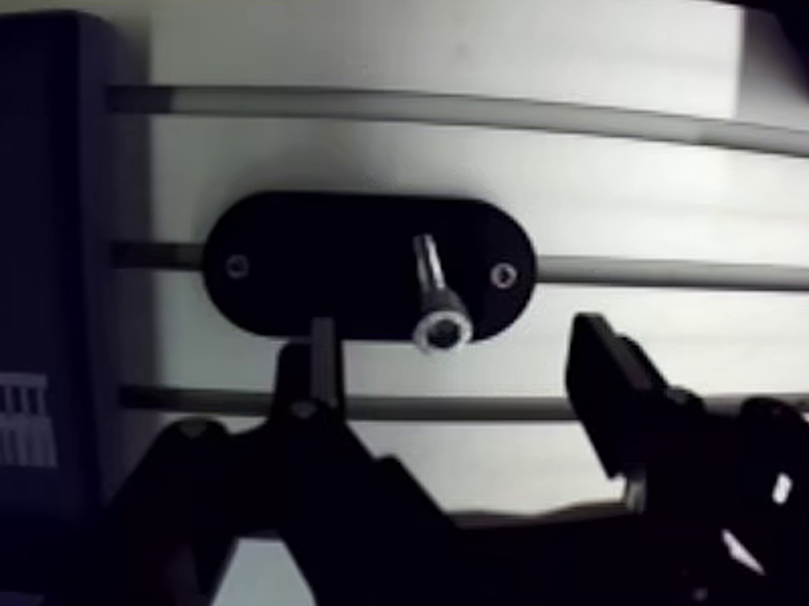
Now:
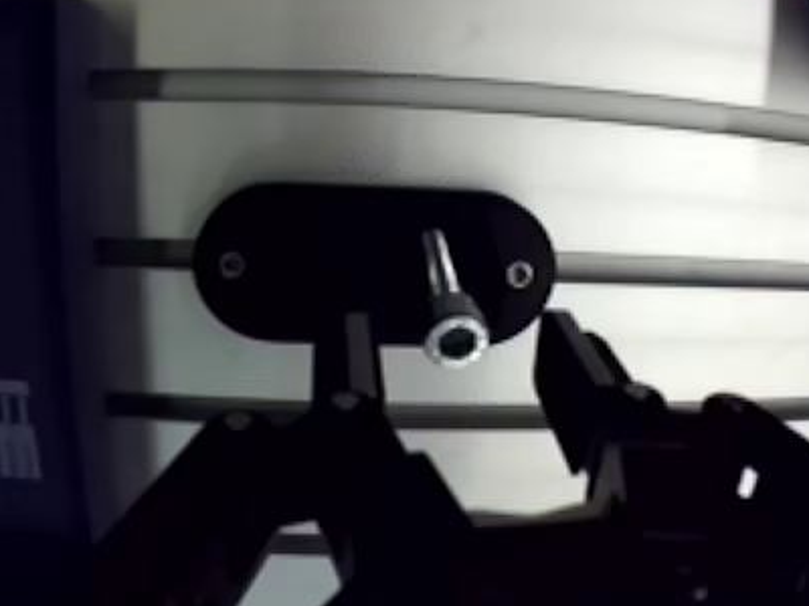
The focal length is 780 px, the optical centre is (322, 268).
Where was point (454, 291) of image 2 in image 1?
[440, 291]
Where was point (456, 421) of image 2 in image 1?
[447, 413]
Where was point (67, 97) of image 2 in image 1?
[90, 111]
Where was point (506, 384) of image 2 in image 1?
[493, 379]
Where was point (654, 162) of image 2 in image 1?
[630, 172]
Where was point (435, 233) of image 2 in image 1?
[425, 237]
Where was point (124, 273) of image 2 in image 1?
[137, 275]
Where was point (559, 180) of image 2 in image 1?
[541, 189]
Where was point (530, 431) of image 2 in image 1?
[517, 423]
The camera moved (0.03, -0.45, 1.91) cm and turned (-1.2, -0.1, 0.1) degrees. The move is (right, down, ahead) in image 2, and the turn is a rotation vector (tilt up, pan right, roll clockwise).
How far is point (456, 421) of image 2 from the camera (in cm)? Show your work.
Same point in image 1: (447, 413)
Lens distortion: small
With the camera's turn undone = (447, 413) rotated by (1.2, 0.1, -0.1) degrees = (448, 396)
Parallax in y = 396 - 421 = -25 px
Pixels from centre = 396 - 268 = 128 px
Depth = (focal length * move down - pixels from centre * move ahead) / parallax = (780 * (-0.45) - 128 * 1.91) / (-25) = (-351 - 244.48) / (-25) = -595.48 / (-25) = 23.8 cm
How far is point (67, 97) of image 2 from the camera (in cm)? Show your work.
Same point in image 1: (90, 111)
Lens distortion: too large to triangulate
Depth ~ 19.3 cm
